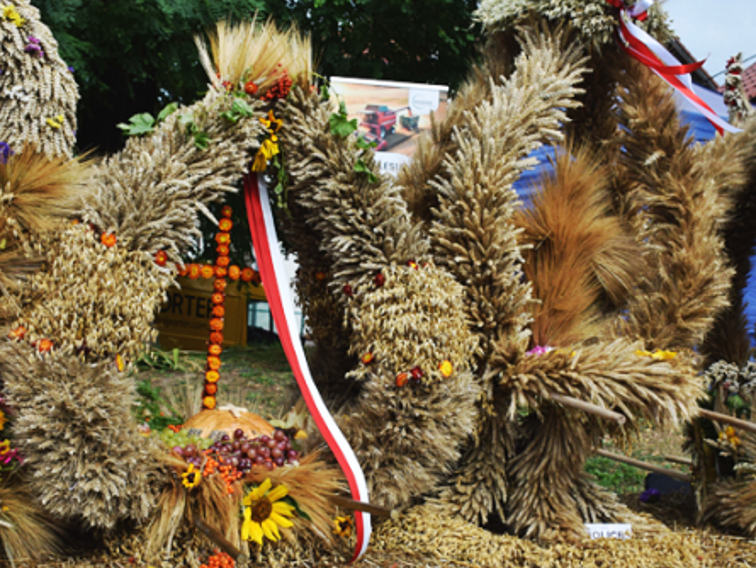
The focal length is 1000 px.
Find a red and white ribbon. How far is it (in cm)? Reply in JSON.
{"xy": [296, 349], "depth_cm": 201.4}
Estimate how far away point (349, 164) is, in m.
1.94
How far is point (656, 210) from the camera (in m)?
2.37
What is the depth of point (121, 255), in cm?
175.9
